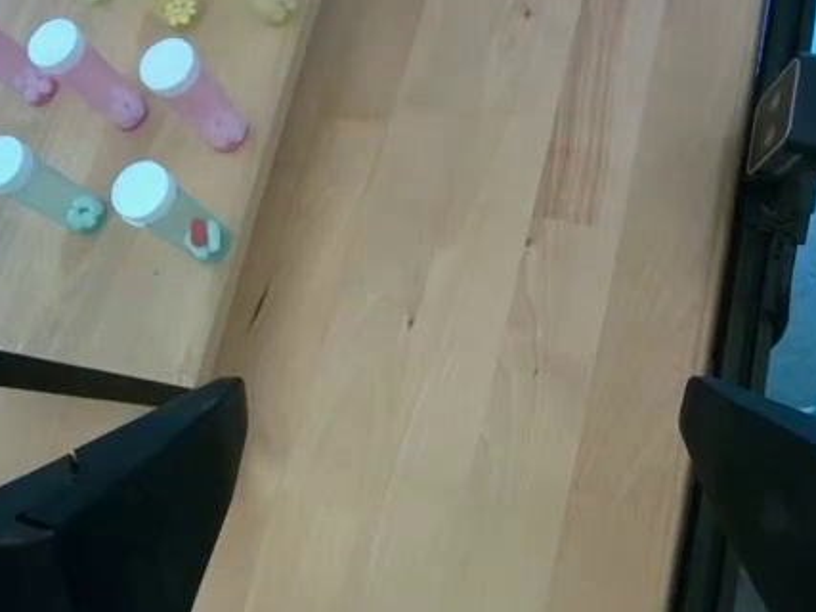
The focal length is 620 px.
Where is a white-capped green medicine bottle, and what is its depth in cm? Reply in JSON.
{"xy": [12, 173], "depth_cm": 27.5}
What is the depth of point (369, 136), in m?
0.37
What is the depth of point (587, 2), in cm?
36.5
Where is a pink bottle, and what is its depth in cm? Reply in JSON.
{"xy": [64, 56], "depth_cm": 28.9}
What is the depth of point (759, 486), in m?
0.08
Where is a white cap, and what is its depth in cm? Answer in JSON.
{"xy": [144, 186], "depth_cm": 25.9}
